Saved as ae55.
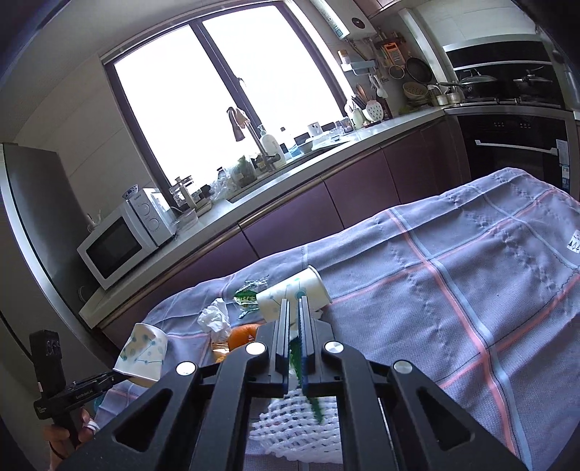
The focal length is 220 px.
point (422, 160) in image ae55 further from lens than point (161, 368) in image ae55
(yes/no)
yes
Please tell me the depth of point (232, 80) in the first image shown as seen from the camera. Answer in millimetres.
approximately 1094 mm
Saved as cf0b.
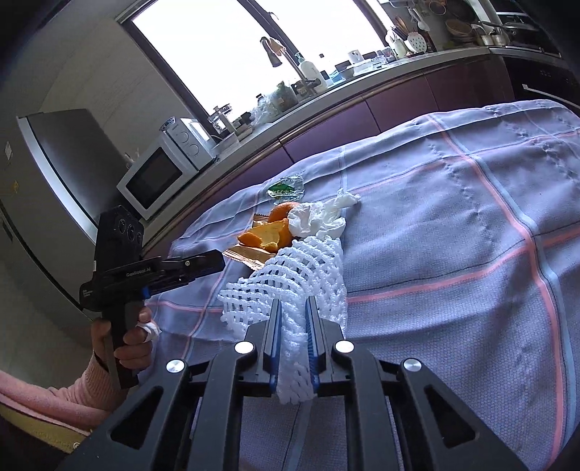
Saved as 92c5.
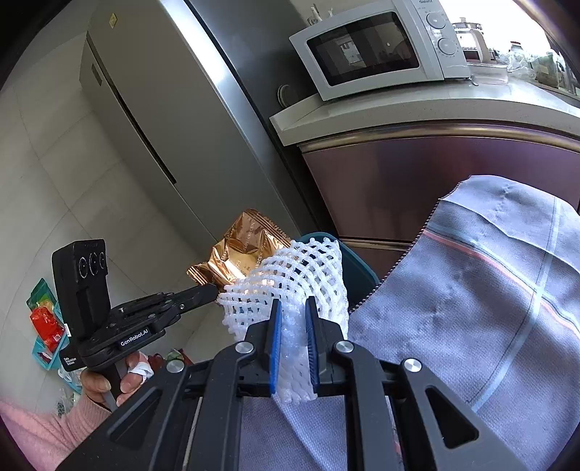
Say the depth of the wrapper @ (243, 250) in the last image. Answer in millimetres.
approximately 221 mm
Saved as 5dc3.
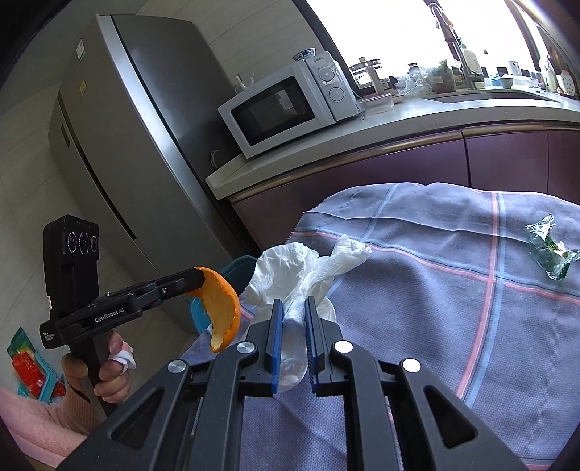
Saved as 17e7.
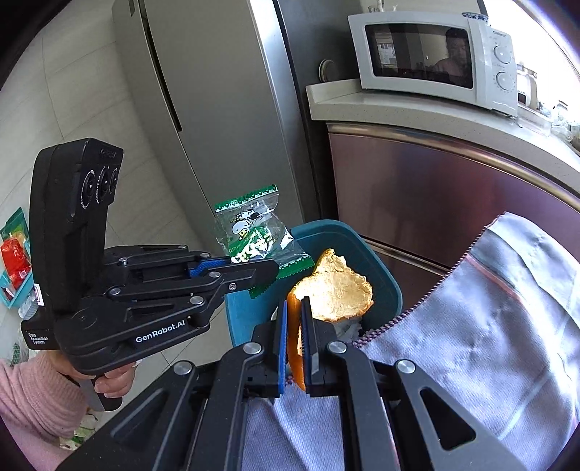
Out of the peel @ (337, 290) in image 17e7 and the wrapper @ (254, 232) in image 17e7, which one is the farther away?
the wrapper
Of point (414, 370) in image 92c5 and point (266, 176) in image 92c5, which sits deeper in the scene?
point (266, 176) in image 92c5
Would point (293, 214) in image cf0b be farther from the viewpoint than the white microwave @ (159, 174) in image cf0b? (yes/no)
no
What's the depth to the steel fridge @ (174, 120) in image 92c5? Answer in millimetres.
approximately 495 mm
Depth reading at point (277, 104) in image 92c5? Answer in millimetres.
approximately 504 mm
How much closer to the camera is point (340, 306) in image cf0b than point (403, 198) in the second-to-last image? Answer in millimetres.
136 mm
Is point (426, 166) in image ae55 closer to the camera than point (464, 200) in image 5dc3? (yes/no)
no
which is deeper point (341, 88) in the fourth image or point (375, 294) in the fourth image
point (341, 88) in the fourth image
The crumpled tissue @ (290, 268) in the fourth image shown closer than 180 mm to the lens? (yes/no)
yes
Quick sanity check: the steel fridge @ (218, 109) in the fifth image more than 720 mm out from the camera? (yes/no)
no
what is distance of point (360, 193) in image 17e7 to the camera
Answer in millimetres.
approximately 520 mm
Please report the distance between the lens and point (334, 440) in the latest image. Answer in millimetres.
approximately 96 mm
